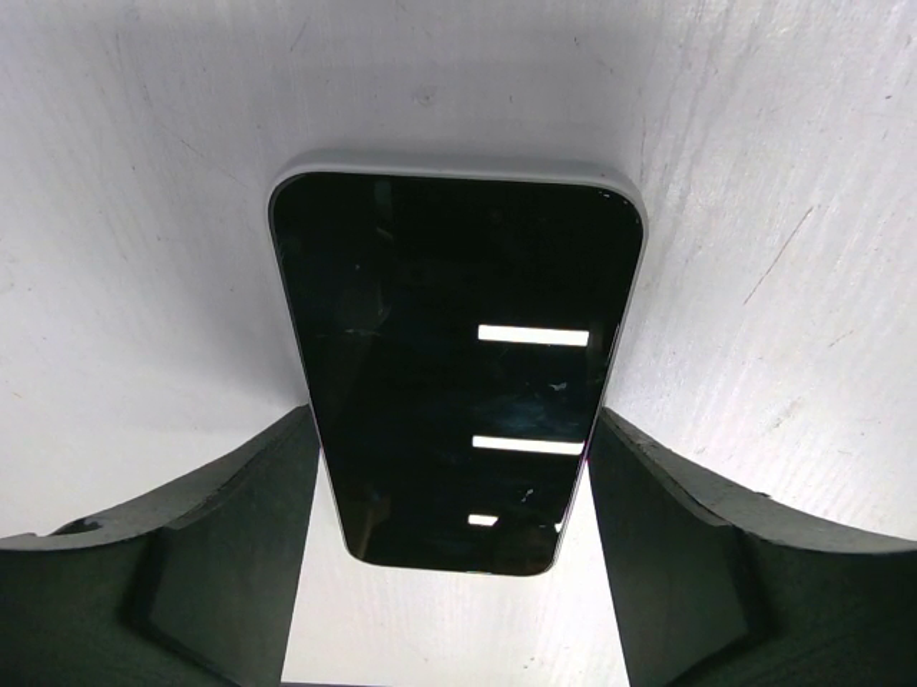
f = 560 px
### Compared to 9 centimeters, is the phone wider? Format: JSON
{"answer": false}

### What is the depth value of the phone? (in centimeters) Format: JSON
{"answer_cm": 11.3}

